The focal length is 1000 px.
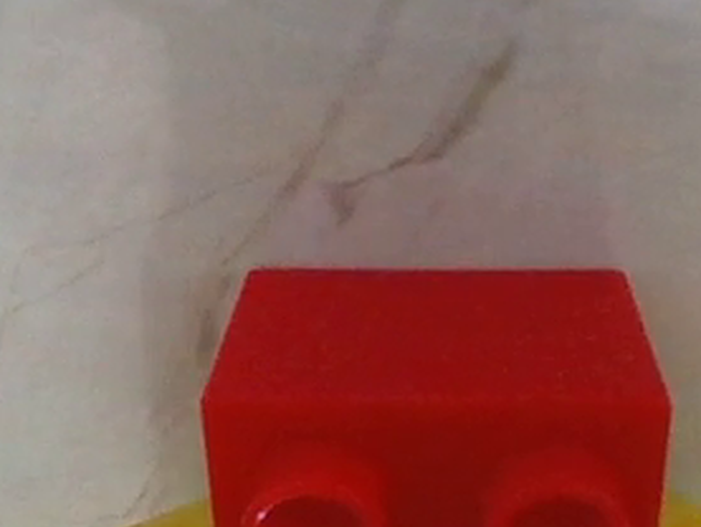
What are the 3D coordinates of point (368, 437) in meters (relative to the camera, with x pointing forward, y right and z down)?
(0.069, 0.001, 0.012)

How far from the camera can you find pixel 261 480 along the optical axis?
6.9 cm

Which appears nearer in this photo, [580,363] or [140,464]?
[580,363]

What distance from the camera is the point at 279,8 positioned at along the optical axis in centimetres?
7.5

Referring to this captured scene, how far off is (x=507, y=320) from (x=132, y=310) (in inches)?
1.30

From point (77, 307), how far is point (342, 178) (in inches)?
1.04

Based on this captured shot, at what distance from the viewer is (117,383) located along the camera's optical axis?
0.301 feet

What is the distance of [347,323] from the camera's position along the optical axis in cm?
7.7

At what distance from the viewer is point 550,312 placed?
7.7 cm

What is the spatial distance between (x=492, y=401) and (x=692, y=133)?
28mm

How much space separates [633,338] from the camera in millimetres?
74

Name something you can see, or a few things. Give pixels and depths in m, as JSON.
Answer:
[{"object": "red plastic brick", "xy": [434, 383], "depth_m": 0.070}]

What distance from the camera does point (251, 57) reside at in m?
0.077

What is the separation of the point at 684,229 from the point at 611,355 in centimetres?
1.5

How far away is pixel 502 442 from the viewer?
6.9cm

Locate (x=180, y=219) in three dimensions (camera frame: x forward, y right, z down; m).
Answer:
(0.084, -0.014, -0.004)

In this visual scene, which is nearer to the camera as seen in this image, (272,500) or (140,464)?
(272,500)
